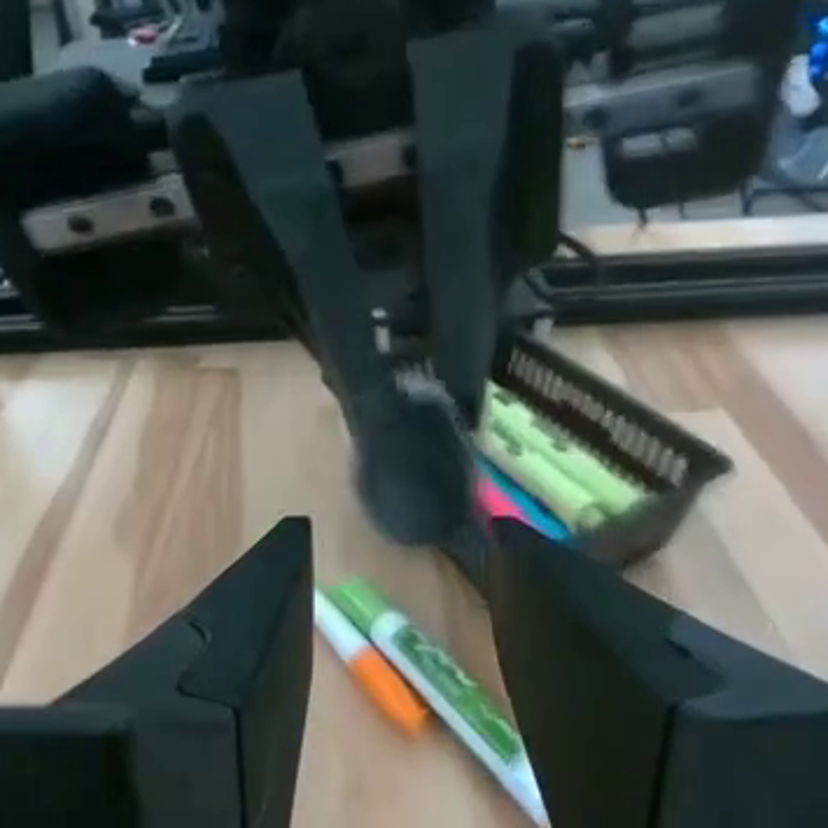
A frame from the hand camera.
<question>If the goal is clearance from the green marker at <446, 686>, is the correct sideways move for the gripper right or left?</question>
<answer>Left.</answer>
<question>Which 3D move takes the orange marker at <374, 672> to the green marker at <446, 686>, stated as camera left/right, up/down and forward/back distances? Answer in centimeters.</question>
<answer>Right: 2.5cm / down: 0.0cm / back: 1.3cm.</answer>
